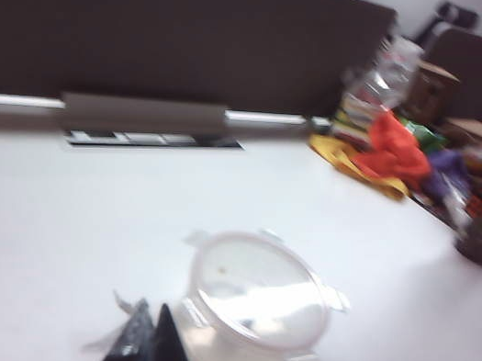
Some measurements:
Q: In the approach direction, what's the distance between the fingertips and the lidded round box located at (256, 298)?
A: about 257 millimetres
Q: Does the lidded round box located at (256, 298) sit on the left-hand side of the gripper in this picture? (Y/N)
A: N
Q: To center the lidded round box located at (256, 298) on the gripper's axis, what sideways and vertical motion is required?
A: right by 73 millimetres, down by 279 millimetres
